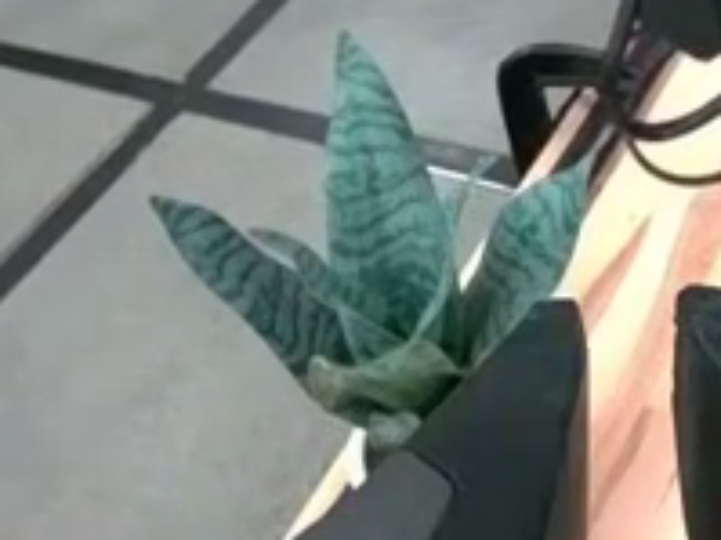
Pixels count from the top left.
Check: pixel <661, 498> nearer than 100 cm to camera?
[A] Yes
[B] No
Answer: [A]
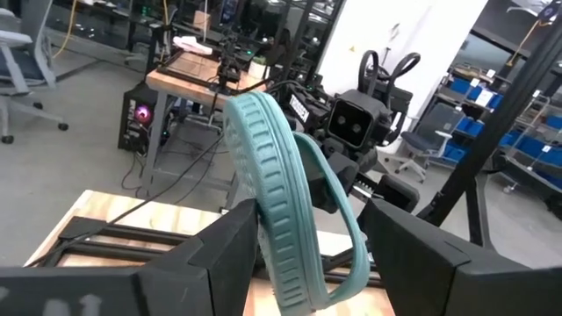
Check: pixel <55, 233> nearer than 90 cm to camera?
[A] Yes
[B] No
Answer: [A]
